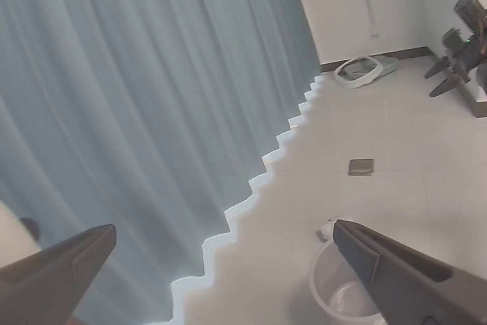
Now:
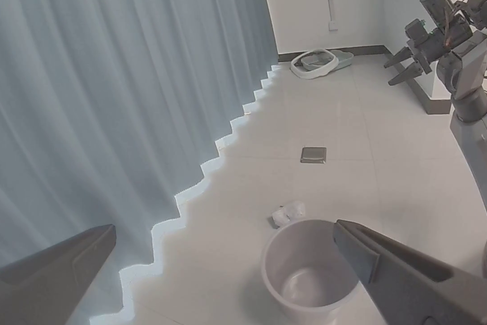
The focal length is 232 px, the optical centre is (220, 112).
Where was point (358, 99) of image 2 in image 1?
[404, 106]
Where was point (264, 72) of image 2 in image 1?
[307, 84]
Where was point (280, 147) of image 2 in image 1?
[328, 161]
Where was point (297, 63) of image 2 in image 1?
[340, 73]
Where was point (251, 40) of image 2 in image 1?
[293, 54]
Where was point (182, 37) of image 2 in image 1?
[227, 59]
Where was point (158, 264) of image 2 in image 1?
[209, 277]
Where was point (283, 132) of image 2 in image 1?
[330, 145]
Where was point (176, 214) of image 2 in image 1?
[226, 229]
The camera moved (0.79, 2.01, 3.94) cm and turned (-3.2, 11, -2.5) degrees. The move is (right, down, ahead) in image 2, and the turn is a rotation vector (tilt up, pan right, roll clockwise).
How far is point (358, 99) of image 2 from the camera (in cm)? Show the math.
In image 1: (404, 106)
Lens distortion: too large to triangulate
Depth by eye ≈ 137.4 cm
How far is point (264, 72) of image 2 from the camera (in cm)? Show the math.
In image 1: (307, 84)
Lens distortion: small
Corrected for the turn = (307, 84) rotated by (3.2, -11, 2.5) degrees = (261, 75)
Shift in x = 261 - 264 = -3 px, too small to triangulate
Depth by eye ≈ 188.8 cm
